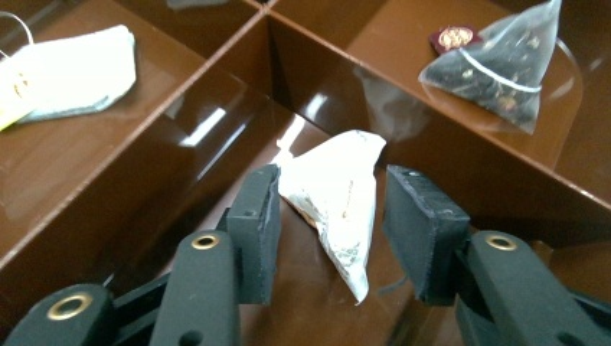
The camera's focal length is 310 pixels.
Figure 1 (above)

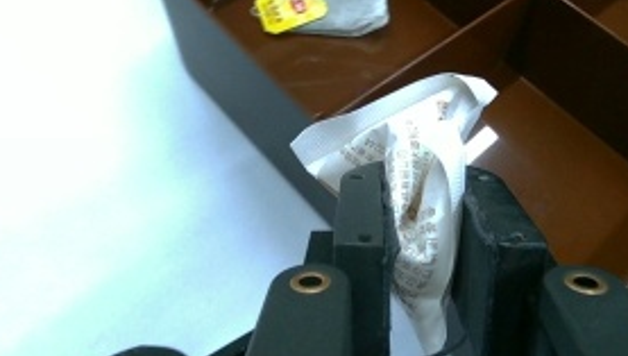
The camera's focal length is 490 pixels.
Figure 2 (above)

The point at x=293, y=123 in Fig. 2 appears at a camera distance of 6.5 inches.
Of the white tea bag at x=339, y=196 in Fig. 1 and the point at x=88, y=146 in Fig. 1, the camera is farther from the point at x=88, y=146 in Fig. 1.
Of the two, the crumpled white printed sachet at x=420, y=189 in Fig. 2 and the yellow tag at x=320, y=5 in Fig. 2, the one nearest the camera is the crumpled white printed sachet.
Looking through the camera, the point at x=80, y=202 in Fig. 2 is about 8.3 inches away.
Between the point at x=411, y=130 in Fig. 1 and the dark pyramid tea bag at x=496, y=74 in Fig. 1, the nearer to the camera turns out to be the point at x=411, y=130 in Fig. 1.
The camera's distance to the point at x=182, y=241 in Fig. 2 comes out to 8.0 inches.
